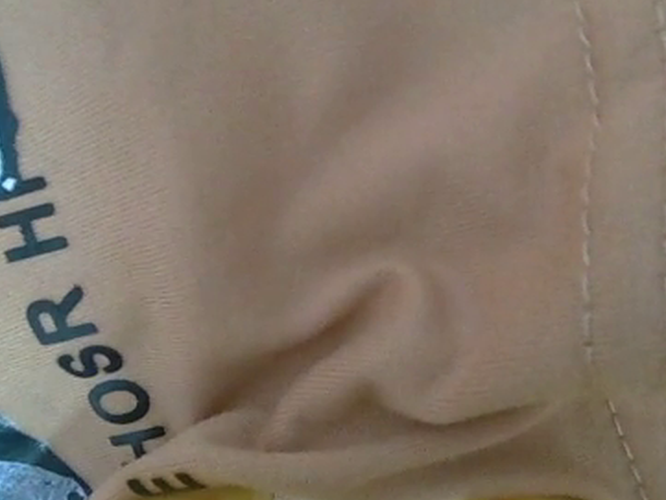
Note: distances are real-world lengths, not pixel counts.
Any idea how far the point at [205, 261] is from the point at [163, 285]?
around 0.006 m

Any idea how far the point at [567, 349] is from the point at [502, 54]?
around 0.033 m

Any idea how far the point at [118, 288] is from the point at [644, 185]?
around 0.059 m

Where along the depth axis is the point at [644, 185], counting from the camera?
around 0.073 m

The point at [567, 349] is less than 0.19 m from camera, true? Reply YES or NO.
YES

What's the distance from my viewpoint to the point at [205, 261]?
around 0.083 m

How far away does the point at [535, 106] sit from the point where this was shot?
around 0.073 m

